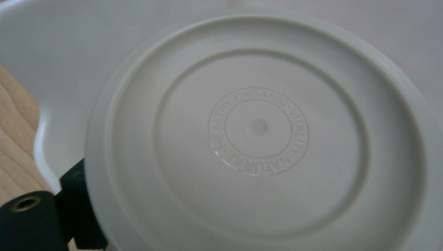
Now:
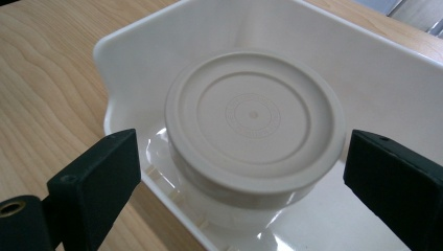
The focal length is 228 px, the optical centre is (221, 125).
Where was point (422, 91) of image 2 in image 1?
out of view
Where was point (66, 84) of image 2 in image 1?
[14, 83]
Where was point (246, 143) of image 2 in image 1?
[248, 191]
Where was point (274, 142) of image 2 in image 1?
[302, 184]
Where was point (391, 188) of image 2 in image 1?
on the gripper
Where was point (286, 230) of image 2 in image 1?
out of view
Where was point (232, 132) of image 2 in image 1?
[221, 167]
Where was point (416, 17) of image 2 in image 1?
out of view
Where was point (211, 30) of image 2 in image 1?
out of view
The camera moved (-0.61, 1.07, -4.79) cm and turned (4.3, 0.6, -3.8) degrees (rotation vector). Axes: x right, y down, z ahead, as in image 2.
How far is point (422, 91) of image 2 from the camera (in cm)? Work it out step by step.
Same point in image 1: out of view, so can't triangulate
Depth by eye ≈ 13.1 cm
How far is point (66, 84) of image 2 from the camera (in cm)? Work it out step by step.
Same point in image 1: (14, 83)
Lens distortion: small
Corrected for the turn = (14, 83) rotated by (-4.3, -0.6, 3.8) degrees = (15, 87)
Shift in x = 15 − 66 = -51 px
Pixels from centre = 15 − 221 = -206 px
Depth = (focal length × move right − pixels from centre × move ahead) / shift = (228 × (-0.61) − (-206) × (-4.79)) / (-51) = (-139.08 − 986.74) / (-51) = -1125.82 / (-51) = 22.1 cm
